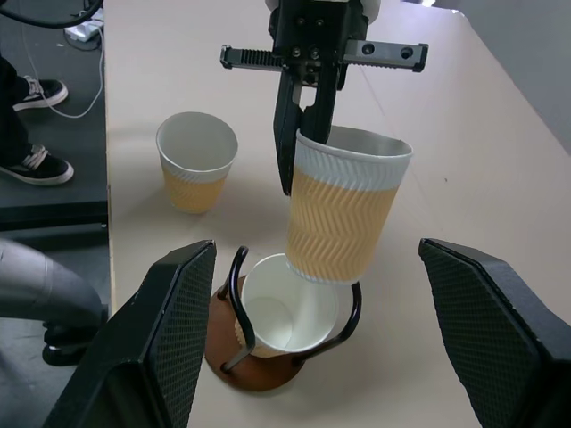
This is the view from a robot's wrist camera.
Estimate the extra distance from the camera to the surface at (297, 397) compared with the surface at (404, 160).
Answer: about 12.0 cm
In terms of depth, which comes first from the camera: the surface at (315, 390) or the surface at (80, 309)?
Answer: the surface at (315, 390)
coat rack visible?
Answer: nope
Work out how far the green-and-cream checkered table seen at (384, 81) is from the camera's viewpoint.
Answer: no green-and-cream checkered table visible
